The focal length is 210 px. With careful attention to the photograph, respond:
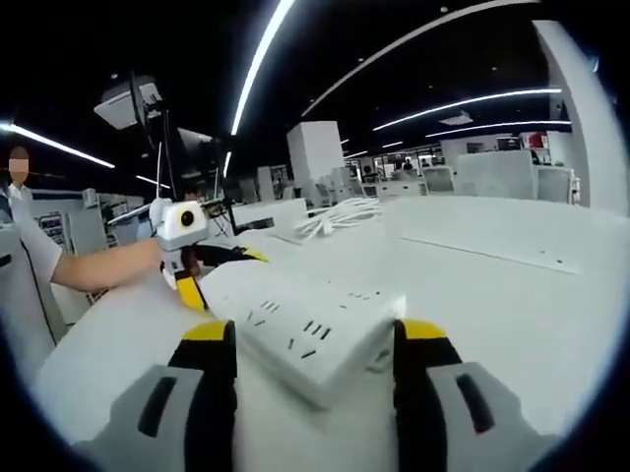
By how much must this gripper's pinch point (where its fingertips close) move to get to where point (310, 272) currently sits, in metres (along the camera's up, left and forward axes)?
(0.006, 0.016, 0.131)

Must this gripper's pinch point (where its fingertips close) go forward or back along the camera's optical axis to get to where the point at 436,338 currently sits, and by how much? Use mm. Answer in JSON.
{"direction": "back", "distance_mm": 48}

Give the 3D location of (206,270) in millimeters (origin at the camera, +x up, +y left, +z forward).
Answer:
(-67, 195, 336)

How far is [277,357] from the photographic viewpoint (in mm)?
98

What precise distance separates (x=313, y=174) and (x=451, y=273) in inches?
170.94

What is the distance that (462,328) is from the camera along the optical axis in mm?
104

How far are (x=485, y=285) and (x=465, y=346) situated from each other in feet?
0.276

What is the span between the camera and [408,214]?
1.673ft

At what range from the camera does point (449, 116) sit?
3.411 meters

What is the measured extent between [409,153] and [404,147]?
0.621 feet

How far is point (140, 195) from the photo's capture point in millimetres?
3700

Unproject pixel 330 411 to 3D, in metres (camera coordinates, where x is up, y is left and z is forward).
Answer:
(-0.087, -0.008, 0.074)

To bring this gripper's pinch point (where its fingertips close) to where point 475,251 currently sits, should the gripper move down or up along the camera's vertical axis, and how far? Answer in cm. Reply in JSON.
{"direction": "up", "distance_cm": 3.3}

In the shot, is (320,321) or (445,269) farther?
(445,269)

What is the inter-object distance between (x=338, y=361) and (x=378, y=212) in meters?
0.466

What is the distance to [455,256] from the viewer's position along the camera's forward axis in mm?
214

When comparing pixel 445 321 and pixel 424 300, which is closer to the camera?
pixel 445 321

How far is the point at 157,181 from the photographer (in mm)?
609

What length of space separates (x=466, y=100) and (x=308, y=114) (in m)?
3.522

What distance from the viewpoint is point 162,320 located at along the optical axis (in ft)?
0.572

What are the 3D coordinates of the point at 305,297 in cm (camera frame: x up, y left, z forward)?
(-4.4, 0.6, 13.8)

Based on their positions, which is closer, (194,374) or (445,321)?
(194,374)

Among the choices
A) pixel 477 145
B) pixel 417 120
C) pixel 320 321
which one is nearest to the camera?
pixel 320 321

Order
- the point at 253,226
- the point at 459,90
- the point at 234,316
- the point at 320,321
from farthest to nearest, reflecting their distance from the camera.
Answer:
1. the point at 459,90
2. the point at 253,226
3. the point at 234,316
4. the point at 320,321

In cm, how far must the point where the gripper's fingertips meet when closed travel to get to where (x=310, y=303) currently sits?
1.7

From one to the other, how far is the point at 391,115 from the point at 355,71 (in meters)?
1.990

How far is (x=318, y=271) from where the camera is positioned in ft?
0.845
